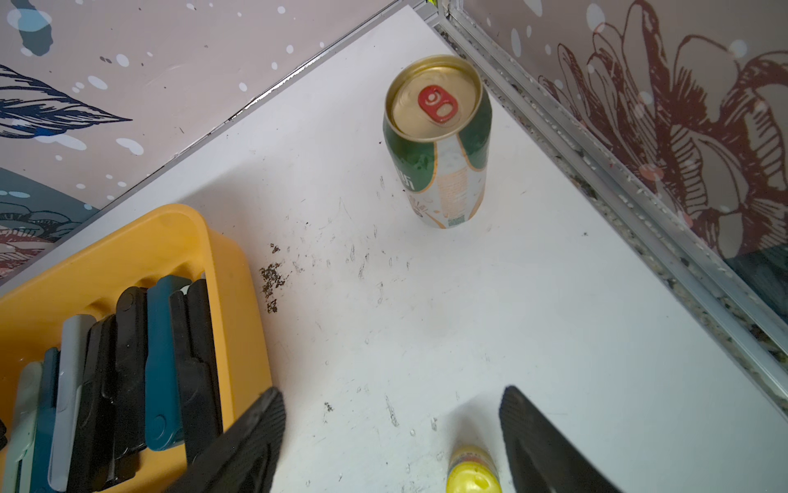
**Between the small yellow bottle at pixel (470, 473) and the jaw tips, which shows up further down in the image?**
the small yellow bottle at pixel (470, 473)

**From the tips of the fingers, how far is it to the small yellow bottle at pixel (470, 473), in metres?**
0.116 m

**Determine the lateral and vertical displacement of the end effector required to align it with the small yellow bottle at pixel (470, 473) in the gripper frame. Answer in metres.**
right by 0.046 m, down by 0.103 m

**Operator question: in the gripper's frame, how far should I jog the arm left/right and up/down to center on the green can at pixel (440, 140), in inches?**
right by 0.9 in, up by 2.7 in

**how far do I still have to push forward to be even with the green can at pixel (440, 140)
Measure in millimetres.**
90 mm

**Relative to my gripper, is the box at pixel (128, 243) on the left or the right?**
left

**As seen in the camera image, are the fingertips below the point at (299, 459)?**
no

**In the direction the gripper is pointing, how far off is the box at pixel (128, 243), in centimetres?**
16.2 cm

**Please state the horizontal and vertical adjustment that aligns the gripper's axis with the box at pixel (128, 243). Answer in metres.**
left by 0.245 m, down by 0.026 m

